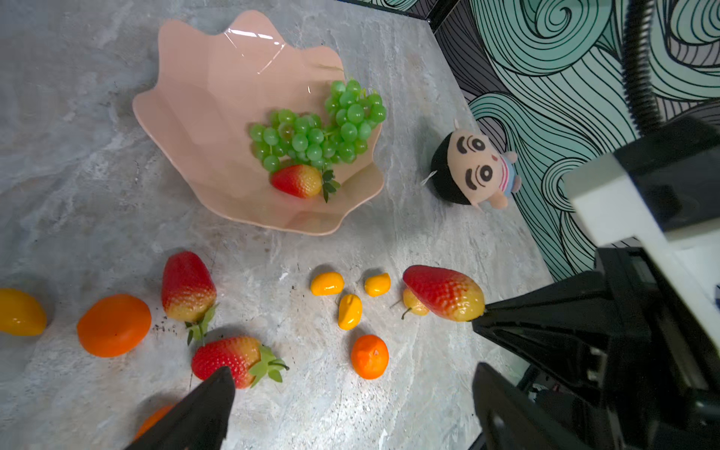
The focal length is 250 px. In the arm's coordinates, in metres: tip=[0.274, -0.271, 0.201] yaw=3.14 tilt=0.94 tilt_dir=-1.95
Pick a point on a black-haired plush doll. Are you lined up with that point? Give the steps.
Black-haired plush doll: pixel (473, 174)
Where the gripper would land if it went straight down: (273, 352)
Error right in the image ≈ 0.254 m
Error up in the image ≈ 0.221 m
Image right, in the arm's axes = (cos(yaw), sin(yaw)) = (cos(3.14), sin(3.14)) = (-1.000, 0.002)
Image up, in the arm's axes = (-sin(yaw), cos(yaw)) = (-0.002, -1.000)
Move = error right * image right + error up * image up = 0.254 * (-1.000, 0.002) + 0.221 * (-0.002, -1.000) = (-0.254, -0.220) m
Goal = tip + move = (0.274, -0.271) + (-0.254, -0.220) = (0.020, -0.491) m
Distance to move = sqrt((-0.254)^2 + (-0.220)^2) = 0.336 m
Lined up (within 0.02 m)? 0.336 >= 0.02, so no
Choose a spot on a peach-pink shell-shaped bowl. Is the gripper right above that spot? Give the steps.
Peach-pink shell-shaped bowl: pixel (233, 75)
Where the gripper would land if it went straight down: (273, 352)
Error right in the image ≈ -0.079 m
Error up in the image ≈ 0.282 m
Image right, in the arm's axes = (cos(yaw), sin(yaw)) = (cos(3.14), sin(3.14)) = (-1.000, 0.002)
Image up, in the arm's axes = (-sin(yaw), cos(yaw)) = (-0.002, -1.000)
Move = error right * image right + error up * image up = -0.079 * (-1.000, 0.002) + 0.282 * (-0.002, -1.000) = (0.078, -0.282) m
Goal = tip + move = (0.274, -0.271) + (0.078, -0.282) = (0.352, -0.553) m
Distance to move = sqrt(0.078^2 + (-0.282)^2) = 0.293 m
Lined up (within 0.02 m)? 0.293 >= 0.02, so no
